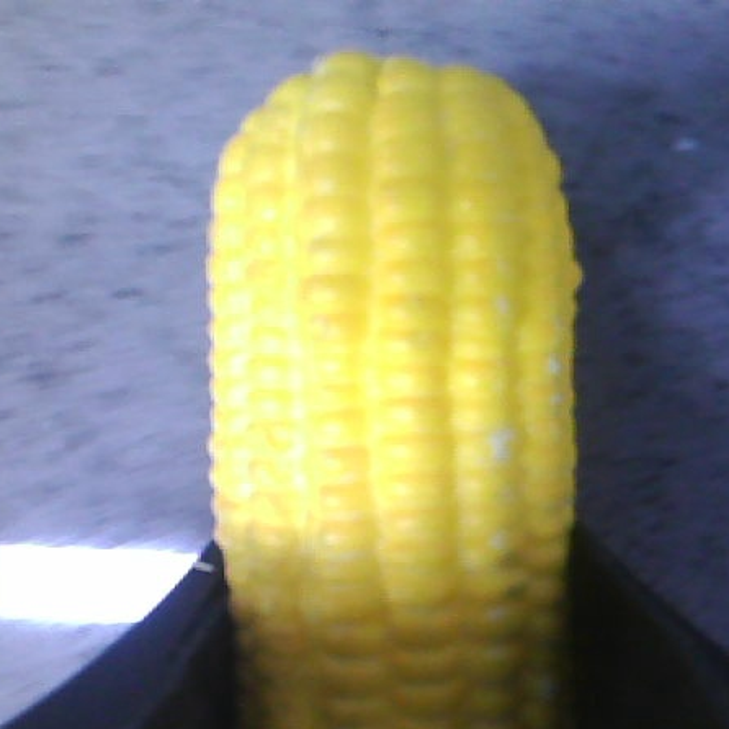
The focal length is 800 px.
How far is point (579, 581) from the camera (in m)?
0.096
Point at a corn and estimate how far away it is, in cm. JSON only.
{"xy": [394, 277], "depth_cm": 8.5}
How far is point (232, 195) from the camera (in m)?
0.095
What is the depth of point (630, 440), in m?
0.146
